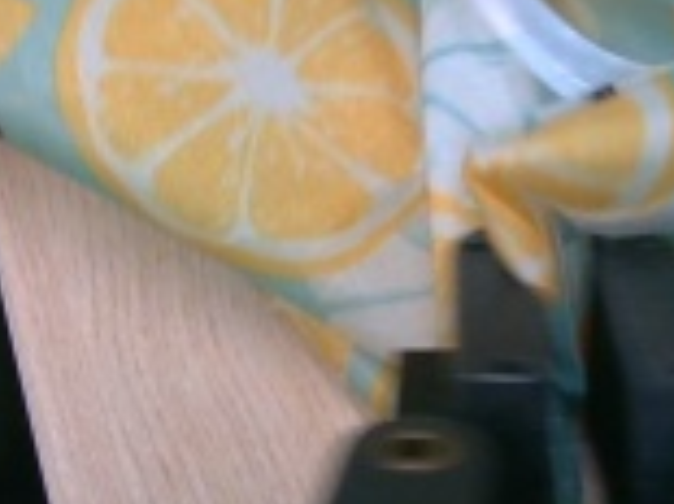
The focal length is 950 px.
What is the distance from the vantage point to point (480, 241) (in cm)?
9.6

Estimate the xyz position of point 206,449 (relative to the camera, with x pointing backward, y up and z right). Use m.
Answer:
(-0.124, -0.025, -0.016)

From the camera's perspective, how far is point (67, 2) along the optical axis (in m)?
0.114

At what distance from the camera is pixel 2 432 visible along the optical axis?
8.52 inches

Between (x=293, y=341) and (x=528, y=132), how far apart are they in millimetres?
39

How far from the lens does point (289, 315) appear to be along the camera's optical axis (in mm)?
113

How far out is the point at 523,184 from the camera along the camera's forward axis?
0.305 ft

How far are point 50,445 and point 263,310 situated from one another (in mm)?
32

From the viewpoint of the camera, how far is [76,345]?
13.4 cm

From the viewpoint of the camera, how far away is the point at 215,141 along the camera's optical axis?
10.6 centimetres

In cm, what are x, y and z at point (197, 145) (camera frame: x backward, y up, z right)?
(-10.6, 1.2, -1.5)

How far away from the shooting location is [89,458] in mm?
128

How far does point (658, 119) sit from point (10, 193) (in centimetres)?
9.6

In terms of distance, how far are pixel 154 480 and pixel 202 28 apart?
0.185ft

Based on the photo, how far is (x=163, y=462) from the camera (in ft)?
0.409

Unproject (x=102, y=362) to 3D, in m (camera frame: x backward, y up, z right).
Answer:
(-0.132, -0.015, -0.030)
